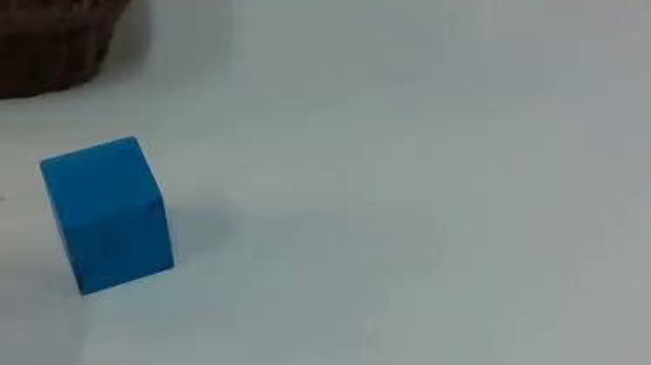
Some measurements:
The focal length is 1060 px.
(1) Jaw opening for the blue cube (centimeters)? Answer in JSON.
Solution: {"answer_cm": 4.7}
